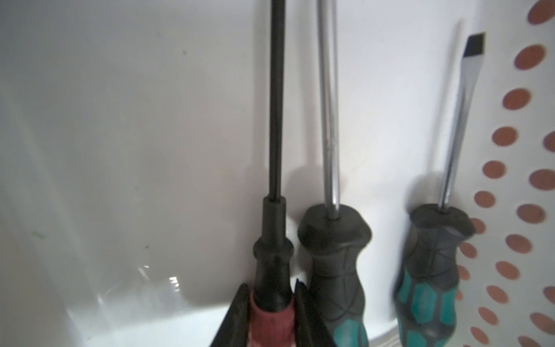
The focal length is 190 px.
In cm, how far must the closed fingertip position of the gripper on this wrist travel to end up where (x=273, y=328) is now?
1.8

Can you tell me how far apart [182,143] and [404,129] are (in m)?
0.099

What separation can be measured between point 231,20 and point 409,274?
0.144m

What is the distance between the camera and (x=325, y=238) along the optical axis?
76 mm

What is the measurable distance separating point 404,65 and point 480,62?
0.105 feet

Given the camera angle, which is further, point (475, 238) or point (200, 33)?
point (475, 238)

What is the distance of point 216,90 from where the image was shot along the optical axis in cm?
6.6

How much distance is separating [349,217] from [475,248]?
8.1 centimetres

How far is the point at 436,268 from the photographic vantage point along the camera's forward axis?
4.04 inches

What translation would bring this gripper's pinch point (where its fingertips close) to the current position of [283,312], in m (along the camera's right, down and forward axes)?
(0.005, -0.001, -0.016)

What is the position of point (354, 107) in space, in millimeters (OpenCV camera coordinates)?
(34, -28, 82)

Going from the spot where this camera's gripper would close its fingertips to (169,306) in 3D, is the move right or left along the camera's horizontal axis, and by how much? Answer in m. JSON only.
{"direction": "left", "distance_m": 0.045}

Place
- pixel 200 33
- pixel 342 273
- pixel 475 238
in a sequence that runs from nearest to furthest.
pixel 200 33 < pixel 342 273 < pixel 475 238

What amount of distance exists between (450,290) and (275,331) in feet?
0.326

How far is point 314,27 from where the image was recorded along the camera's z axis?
0.069 m

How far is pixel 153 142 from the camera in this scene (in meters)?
0.065

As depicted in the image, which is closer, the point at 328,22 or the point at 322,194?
the point at 328,22

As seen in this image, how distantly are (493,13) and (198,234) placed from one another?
152 millimetres

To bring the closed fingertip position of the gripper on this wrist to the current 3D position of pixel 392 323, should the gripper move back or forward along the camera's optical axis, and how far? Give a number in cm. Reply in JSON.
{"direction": "forward", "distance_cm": 5.8}

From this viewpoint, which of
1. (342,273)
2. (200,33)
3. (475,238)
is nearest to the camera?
(200,33)

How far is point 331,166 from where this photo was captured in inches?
3.17

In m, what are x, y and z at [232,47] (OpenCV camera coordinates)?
(-0.013, -0.040, 0.064)

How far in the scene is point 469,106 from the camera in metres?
0.090

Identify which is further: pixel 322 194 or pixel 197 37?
pixel 322 194

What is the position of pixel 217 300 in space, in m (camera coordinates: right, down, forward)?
(-0.027, 0.055, 0.094)

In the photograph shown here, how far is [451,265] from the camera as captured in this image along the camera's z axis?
10.2 centimetres

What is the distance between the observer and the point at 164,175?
0.070 meters
